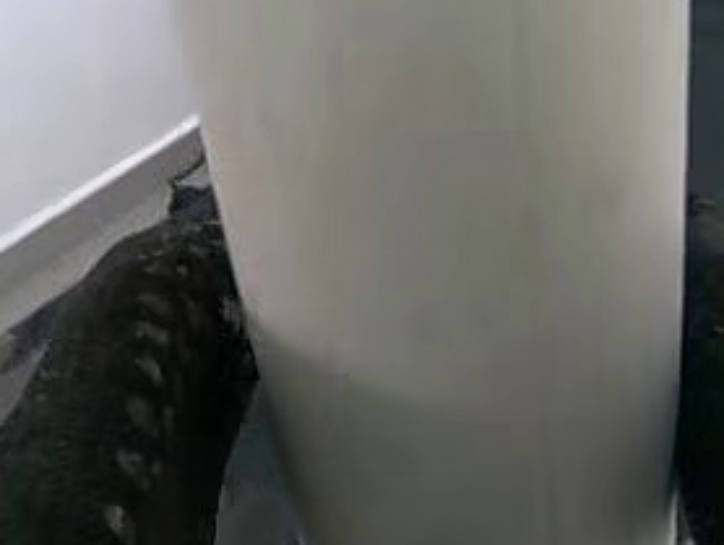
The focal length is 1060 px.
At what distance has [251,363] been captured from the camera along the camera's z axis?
9.0 centimetres

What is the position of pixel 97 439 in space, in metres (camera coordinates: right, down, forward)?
(-0.017, 0.011, 0.068)

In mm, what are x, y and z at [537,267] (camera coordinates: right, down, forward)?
(11, 0, 66)

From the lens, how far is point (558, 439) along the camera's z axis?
7.3cm

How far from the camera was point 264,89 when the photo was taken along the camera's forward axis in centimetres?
6.5

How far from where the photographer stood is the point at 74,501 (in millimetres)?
63

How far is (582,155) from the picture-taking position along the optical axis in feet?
0.207

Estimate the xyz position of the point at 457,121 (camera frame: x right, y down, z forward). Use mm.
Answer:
(6, -9, 61)

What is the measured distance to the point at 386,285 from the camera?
2.66 inches

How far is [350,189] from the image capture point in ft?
0.213

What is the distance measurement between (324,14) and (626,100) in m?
0.019

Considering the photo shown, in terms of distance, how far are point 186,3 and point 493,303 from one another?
2.8 centimetres

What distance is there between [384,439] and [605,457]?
0.051 ft

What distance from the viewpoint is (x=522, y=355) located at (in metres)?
0.069

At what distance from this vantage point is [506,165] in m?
0.062

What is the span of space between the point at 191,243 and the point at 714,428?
4.4cm

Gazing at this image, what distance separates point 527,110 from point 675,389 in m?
0.030
